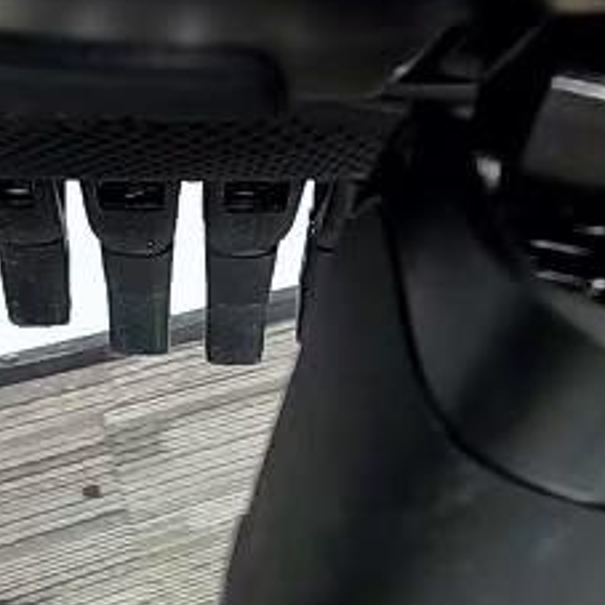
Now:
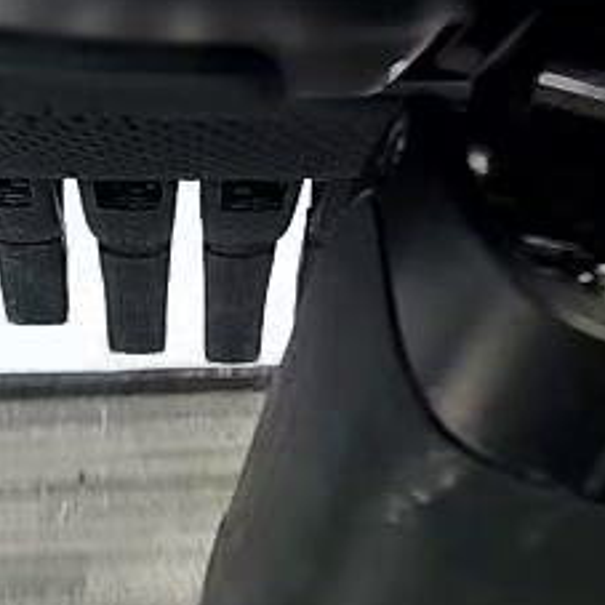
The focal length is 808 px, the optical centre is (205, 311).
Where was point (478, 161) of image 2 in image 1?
on the gripper
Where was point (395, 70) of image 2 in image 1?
on the gripper
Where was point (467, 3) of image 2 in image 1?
on the gripper
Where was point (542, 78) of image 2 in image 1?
on the gripper
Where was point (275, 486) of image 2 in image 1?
on the gripper
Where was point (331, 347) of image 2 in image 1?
on the gripper
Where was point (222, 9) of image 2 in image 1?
on the gripper
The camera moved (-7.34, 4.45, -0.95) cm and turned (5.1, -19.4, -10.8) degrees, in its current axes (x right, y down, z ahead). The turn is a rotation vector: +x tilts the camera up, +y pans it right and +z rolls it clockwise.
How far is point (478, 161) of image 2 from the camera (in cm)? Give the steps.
Same point in image 1: it moves with the camera, so can't triangulate
Depth by eye ~ 5.8 cm
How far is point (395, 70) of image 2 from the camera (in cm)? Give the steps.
Same point in image 1: it moves with the camera, so can't triangulate
Depth by eye ~ 5.7 cm
